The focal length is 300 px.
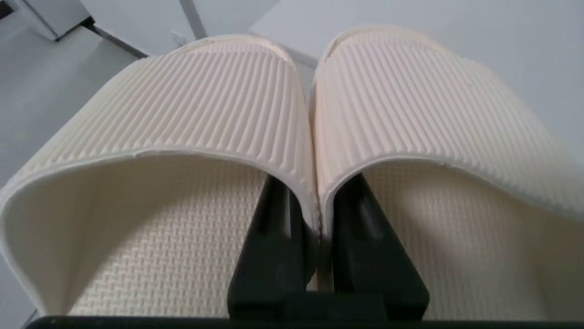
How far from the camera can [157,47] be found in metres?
1.423

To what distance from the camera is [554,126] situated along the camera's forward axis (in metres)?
0.215

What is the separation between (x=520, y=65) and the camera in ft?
0.794

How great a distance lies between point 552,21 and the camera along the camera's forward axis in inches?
10.47

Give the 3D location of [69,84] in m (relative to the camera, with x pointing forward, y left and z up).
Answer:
(1.629, 1.189, 0.416)

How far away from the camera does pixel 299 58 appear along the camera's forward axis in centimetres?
30.5

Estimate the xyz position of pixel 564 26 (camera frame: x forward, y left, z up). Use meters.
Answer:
(0.262, -0.240, 0.118)

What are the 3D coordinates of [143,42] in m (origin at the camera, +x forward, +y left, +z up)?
(1.473, 0.712, 0.582)

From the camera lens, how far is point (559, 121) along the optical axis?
0.710 feet

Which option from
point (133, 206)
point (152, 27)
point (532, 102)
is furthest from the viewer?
point (152, 27)

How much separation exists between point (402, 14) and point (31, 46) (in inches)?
89.94

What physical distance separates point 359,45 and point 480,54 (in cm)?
16.5

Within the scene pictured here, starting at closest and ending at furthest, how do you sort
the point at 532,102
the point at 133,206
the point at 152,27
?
the point at 133,206
the point at 532,102
the point at 152,27

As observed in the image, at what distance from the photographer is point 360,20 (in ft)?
0.999

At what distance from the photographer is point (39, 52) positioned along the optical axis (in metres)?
1.763

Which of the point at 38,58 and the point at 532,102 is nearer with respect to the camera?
the point at 532,102

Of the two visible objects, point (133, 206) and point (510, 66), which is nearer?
point (133, 206)

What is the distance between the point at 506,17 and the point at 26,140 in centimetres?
194.1

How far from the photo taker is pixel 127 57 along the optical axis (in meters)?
1.664

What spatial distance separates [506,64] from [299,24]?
0.635 feet

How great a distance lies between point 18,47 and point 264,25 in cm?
222.8

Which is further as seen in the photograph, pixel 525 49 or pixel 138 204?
pixel 525 49

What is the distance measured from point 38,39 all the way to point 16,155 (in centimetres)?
80.2
